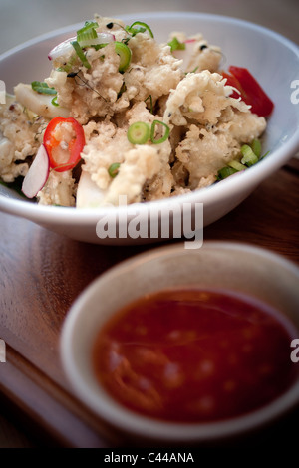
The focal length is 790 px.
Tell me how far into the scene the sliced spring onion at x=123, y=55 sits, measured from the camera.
about 339 millimetres
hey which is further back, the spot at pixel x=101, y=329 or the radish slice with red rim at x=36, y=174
the radish slice with red rim at x=36, y=174
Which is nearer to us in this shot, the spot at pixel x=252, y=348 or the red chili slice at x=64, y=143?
the spot at pixel x=252, y=348
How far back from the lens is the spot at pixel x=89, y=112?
about 344 millimetres
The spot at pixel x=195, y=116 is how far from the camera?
about 338 millimetres
